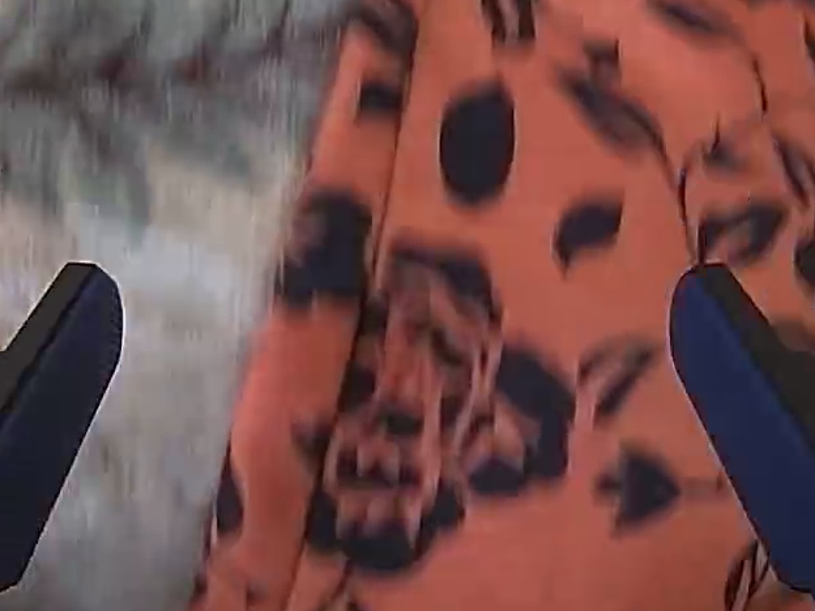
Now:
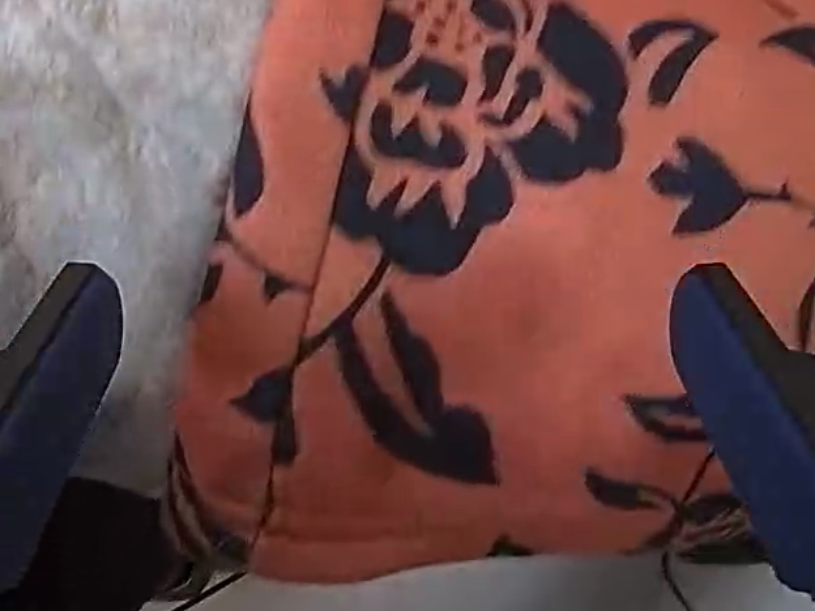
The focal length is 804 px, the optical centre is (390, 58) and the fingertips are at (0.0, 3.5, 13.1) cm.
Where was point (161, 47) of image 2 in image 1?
[147, 395]
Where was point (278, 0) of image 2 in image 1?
[253, 355]
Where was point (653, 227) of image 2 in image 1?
[593, 525]
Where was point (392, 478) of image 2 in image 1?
out of view
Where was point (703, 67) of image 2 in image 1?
[649, 379]
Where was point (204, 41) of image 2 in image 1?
[186, 389]
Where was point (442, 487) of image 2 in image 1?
out of view
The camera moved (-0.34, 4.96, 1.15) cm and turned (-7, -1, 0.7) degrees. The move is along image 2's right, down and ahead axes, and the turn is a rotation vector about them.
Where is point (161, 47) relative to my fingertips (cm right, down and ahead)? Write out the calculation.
Match in image 1: (147, 395)
Lens distortion: too large to triangulate
Estimated depth ≈ 13.7 cm
Right of the camera = (x − centre x) × depth ÷ focal length = (161 − 390) × 13.7 ÷ 804 = -3.9 cm
Down from the camera = (y − centre y) × depth ÷ focal length = (47 − 58) × 13.7 ÷ 804 = -0.2 cm
Offset = (right, down, depth) − fingertips = (-3.9, -0.2, 13.7) − (0.0, 3.5, 13.1) = (-3.9, -3.7, 0.6) cm
Would closing now pinch that exact spot? no
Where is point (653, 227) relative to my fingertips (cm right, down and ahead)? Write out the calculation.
Match in image 1: (593, 525)
Lens distortion: too large to triangulate
Estimated depth ≈ 14.8 cm
Right of the camera ≈ 5.1 cm
Down from the camera ≈ 3.3 cm
Offset = (right, down, depth) − fingertips = (5.1, 3.3, 14.8) − (0.0, 3.5, 13.1) = (5.1, -0.2, 1.7) cm
Would closing now pinch that exact spot? no
